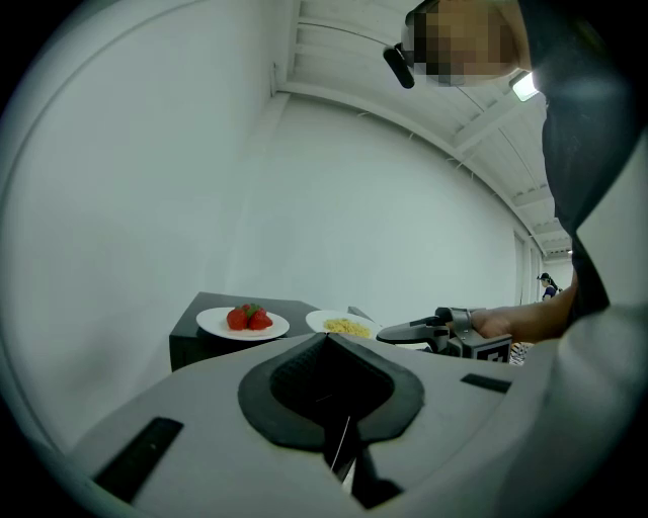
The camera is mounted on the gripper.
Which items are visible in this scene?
Two plates, red and yellow items, a dark table, a gripper device, people, walls and a ceiling.
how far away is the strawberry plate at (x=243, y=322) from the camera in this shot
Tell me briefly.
Depth: 7.9 inches.
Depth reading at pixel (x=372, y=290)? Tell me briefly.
40.7 inches or so.
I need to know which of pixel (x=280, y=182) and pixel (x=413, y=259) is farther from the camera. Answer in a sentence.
Pixel (x=413, y=259) is further away.
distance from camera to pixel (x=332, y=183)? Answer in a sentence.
The camera is 40.9 inches from pixel (x=332, y=183).
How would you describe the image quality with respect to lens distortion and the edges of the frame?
Strong fisheye distortion with dark corners.
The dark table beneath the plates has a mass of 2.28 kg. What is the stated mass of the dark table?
The stated mass of the dark table is 2.28 kg.
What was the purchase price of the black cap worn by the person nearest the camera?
The price of the cap cannot be determined from the photo.
